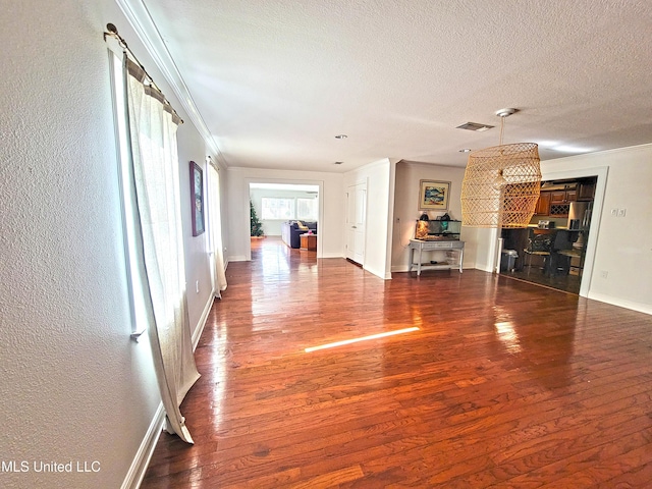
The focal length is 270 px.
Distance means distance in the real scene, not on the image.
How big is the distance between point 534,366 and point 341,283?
2.97m

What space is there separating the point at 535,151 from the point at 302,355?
8.36 ft

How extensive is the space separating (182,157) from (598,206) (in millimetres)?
5805

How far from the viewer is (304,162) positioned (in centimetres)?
562

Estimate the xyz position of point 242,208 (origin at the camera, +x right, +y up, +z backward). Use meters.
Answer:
(-2.01, 0.88, -6.54)

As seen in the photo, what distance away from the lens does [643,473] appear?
1427mm

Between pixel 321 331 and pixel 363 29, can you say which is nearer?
pixel 363 29

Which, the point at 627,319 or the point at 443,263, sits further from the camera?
the point at 443,263

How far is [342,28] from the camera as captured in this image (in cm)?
147

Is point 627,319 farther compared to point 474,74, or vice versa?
point 627,319

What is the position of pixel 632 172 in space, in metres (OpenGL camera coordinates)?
(4.34, 1.02, -3.83)

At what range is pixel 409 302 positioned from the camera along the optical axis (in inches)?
158

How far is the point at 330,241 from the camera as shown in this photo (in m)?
7.39

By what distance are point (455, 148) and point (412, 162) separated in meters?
1.54

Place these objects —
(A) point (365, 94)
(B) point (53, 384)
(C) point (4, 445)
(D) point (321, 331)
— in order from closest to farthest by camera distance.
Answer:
(C) point (4, 445) < (B) point (53, 384) < (A) point (365, 94) < (D) point (321, 331)

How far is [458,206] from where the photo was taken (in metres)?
6.26

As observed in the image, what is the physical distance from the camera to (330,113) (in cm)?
273

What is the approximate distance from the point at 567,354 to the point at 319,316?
2.54m

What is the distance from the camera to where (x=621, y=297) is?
396cm

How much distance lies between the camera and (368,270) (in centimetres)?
594

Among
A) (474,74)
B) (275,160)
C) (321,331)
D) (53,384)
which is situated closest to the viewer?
(53,384)

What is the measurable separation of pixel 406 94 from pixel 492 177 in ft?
3.34

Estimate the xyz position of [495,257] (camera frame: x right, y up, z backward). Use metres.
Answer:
(3.82, -0.29, -6.08)
